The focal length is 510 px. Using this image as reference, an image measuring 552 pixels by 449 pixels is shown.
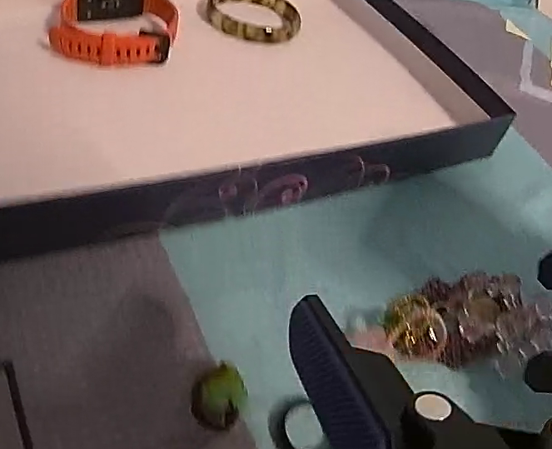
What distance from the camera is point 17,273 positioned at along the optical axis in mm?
159

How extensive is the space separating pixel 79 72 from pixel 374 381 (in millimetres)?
211

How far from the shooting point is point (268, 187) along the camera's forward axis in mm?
195

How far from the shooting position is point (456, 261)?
0.22m

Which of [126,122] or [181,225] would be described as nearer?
[181,225]

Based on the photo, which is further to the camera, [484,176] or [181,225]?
[484,176]

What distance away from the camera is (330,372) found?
10.0cm

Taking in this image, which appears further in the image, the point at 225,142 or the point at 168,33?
the point at 168,33

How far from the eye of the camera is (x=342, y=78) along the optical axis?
292mm

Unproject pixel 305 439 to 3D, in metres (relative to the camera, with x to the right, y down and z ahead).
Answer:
(0.013, 0.068, 0.153)

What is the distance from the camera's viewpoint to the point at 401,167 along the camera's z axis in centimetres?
23.5

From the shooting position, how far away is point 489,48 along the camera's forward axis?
0.40 metres

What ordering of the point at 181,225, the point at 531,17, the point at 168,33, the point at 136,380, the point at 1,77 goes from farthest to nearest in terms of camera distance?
the point at 531,17 → the point at 168,33 → the point at 1,77 → the point at 181,225 → the point at 136,380

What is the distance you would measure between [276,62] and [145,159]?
0.377 feet

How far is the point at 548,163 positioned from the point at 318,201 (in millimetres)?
184

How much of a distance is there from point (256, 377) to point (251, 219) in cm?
6.7

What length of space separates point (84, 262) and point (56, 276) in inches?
0.45

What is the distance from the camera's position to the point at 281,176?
0.19 metres

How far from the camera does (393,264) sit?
8.30 inches

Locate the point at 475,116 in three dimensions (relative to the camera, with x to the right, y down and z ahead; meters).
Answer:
(0.123, -0.060, 0.287)

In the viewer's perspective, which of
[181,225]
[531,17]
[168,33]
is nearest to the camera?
[181,225]

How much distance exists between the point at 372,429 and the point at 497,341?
0.417 feet

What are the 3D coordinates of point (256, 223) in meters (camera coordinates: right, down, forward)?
(-0.008, 0.000, 0.205)
